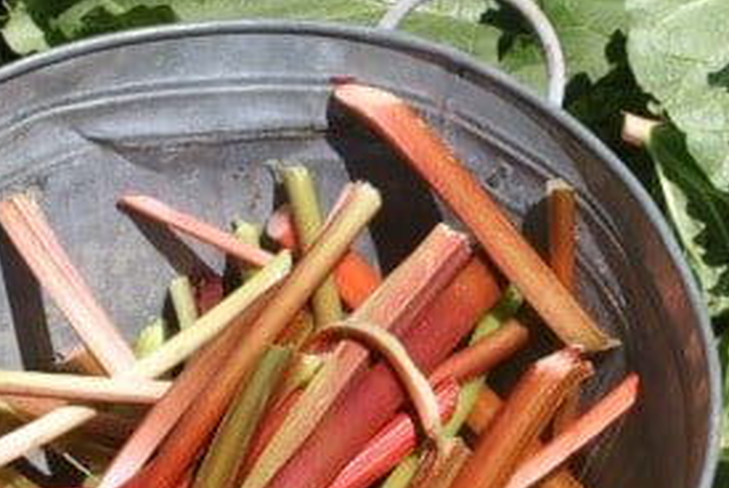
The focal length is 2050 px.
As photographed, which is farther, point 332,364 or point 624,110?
point 624,110

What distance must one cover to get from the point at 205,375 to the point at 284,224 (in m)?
0.29

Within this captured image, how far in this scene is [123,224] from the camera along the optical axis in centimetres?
255

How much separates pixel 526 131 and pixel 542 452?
37 cm

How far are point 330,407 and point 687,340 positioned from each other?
41cm

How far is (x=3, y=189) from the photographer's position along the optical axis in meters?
2.42

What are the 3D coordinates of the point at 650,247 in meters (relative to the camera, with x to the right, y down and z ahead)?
(0.31, 0.00, 2.23)

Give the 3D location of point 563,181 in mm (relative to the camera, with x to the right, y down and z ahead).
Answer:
(228, -72, 2349)

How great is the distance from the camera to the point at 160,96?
2424mm

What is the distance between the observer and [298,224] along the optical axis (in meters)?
2.49

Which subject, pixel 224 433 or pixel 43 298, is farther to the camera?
pixel 43 298

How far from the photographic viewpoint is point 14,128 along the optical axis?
2.37m

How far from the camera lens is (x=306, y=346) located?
2.36m

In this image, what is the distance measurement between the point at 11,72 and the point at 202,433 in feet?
1.49

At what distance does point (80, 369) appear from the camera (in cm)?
252

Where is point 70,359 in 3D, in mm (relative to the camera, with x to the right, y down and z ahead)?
(-358, 141, 2535)

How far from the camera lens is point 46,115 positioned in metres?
2.39

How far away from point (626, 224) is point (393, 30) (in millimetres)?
357

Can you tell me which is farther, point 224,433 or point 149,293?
point 149,293

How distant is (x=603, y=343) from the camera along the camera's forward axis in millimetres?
2328

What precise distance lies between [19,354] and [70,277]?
0.20 metres
